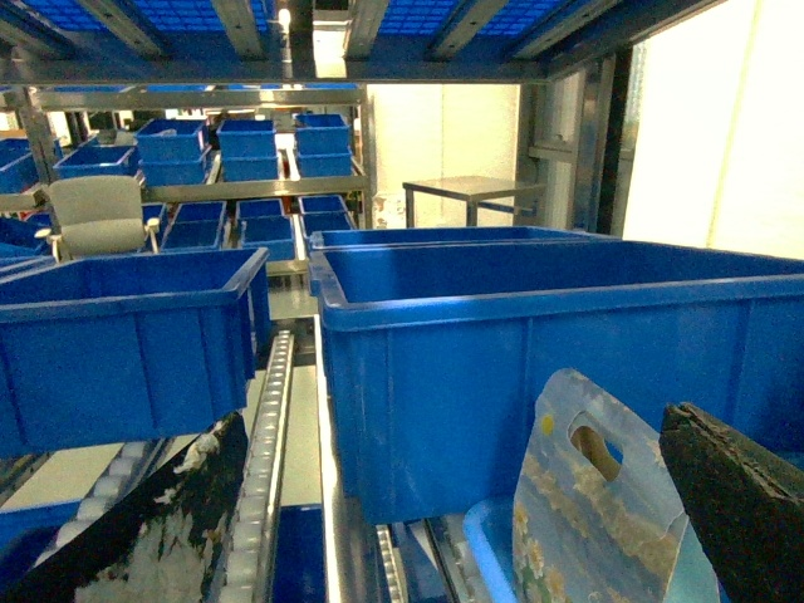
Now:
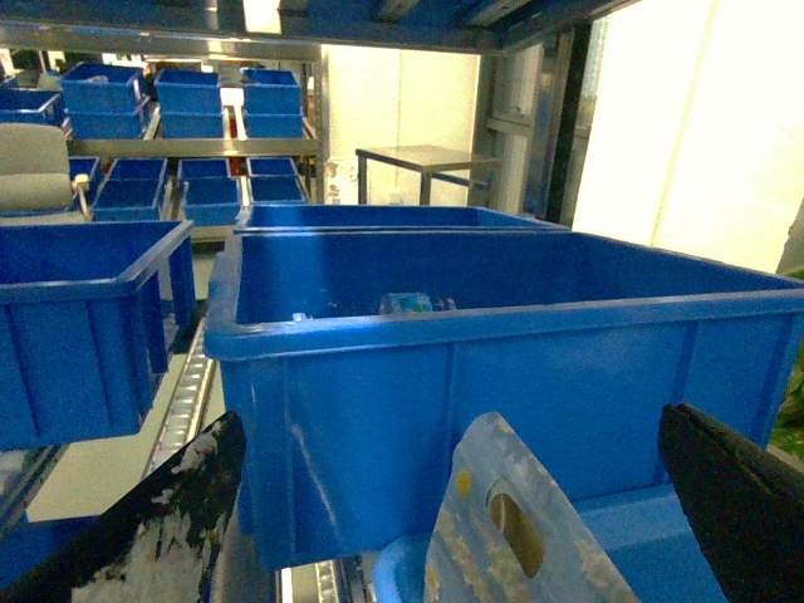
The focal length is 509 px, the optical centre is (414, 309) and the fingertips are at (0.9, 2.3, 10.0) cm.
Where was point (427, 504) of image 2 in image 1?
[505, 469]
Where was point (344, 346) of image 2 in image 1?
[438, 319]
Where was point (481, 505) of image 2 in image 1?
[564, 438]
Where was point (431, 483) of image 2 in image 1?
[510, 448]
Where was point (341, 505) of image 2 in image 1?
[434, 467]
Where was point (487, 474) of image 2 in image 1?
[568, 413]
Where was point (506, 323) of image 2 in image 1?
[573, 301]
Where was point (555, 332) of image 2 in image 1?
[618, 308]
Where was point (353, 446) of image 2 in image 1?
[445, 411]
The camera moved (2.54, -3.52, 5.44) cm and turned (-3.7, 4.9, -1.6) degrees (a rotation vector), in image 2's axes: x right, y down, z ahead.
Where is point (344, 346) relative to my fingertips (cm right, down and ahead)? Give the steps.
Same point in image 1: (438, 319)
Lens distortion: small
Corrected for the turn = (438, 319) rotated by (3.7, -4.9, 1.6) degrees = (395, 286)
Disparity in y = 286 − 346 = -60 px
Pixels from centre = 286 − 309 = -23 px
Depth = (focal length × move down − pixels from centre × move ahead) / disparity = (509 × (-3.52) − (-23) × 5.44) / (-60) = (-1791.68 − (-125.12)) / (-60) = -1666.56 / (-60) = 27.8 cm
Right of the camera = (x − centre x) × depth / focal length = (344 − 414) × 27.8 / 509 = -3.8 cm
Down from the camera = (y − centre y) × depth / focal length = (346 − 309) × 27.8 / 509 = 2.0 cm
Offset = (right, down, depth) − fingertips = (-3.8, 2.0, 27.8) − (0.9, 2.3, 10.0) = (-4.7, -0.3, 17.8) cm
Between the fingers? no
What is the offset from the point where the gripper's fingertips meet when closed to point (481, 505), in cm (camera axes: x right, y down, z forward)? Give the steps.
Same point in image 1: (564, 438)
Lens distortion: small
Corrected for the turn = (564, 438) rotated by (3.7, -4.9, 1.6) degrees = (513, 405)
Disparity in y = 405 − 505 = -100 px
Pixels from centre = 405 − 309 = 96 px
Depth = (focal length × move down − pixels from centre × move ahead) / disparity = (509 × (-3.52) − 96 × 5.44) / (-100) = (-1791.68 − 522.24) / (-100) = -2313.92 / (-100) = 23.1 cm
Right of the camera = (x − centre x) × depth / focal length = (481 − 414) × 23.1 / 509 = 3.0 cm
Down from the camera = (y − centre y) × depth / focal length = (505 − 309) × 23.1 / 509 = 8.9 cm
Offset = (right, down, depth) − fingertips = (3.0, 8.9, 23.1) − (0.9, 2.3, 10.0) = (2.1, 6.6, 13.1) cm
Between the fingers? no
